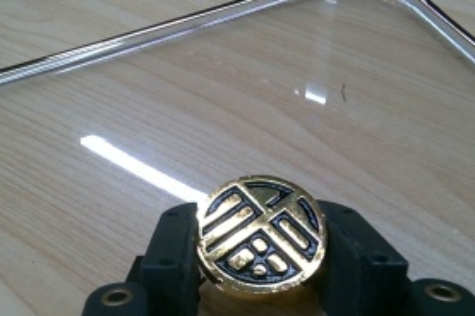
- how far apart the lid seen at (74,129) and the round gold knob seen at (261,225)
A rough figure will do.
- About 10 cm
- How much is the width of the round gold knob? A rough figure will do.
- About 3 cm
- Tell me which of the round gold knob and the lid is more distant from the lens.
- The lid
